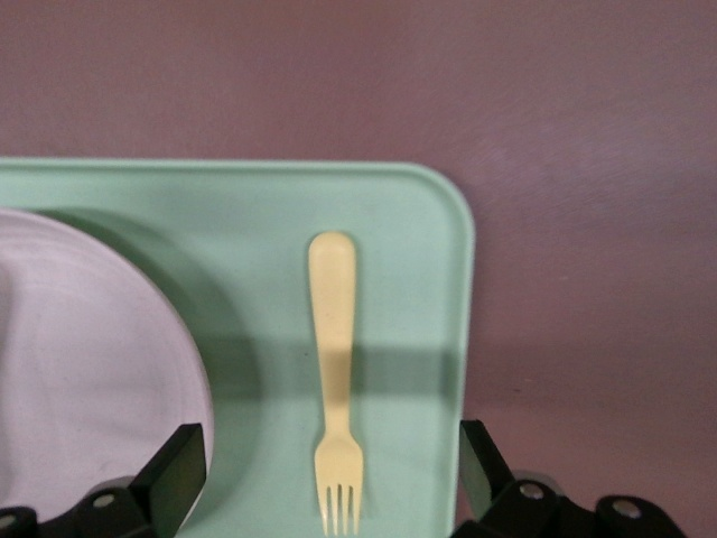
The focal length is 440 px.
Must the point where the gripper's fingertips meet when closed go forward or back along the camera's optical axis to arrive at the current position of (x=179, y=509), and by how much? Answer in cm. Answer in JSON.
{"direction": "back", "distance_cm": 3.6}

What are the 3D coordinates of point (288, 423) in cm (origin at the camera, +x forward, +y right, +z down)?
(23.0, -3.9, 8.1)

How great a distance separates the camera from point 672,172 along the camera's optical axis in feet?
0.649

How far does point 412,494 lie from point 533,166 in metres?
0.180

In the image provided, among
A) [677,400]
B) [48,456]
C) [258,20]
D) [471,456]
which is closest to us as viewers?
[471,456]

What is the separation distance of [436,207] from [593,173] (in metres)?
0.074

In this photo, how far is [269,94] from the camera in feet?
0.661

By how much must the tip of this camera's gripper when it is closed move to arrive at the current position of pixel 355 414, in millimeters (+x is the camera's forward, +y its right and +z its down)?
(63, 8, 15)

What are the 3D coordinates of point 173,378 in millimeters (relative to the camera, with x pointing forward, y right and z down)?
(227, -99, 57)

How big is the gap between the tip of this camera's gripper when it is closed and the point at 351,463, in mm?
79

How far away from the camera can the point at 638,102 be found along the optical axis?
19.3 cm

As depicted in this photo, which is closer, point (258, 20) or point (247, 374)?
point (258, 20)

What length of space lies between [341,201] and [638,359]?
16.7 centimetres

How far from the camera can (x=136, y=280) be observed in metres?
0.211

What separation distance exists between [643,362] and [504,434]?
0.078 m

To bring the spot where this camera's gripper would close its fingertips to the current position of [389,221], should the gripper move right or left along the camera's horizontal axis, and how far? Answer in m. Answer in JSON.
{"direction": "right", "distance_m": 0.024}

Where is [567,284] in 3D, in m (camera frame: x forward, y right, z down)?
(0.210, 0.100, 0.006)

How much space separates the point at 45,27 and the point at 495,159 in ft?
0.721

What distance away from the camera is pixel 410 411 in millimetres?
225

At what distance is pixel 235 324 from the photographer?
0.728 ft

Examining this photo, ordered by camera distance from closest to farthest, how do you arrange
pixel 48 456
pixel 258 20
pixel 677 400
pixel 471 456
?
pixel 471 456, pixel 258 20, pixel 677 400, pixel 48 456

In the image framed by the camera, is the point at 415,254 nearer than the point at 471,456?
No

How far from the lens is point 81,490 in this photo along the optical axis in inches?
9.56

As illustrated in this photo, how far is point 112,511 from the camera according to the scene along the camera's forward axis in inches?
3.92

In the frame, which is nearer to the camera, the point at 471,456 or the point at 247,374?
the point at 471,456

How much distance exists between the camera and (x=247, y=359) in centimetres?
22.5

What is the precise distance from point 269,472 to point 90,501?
146mm
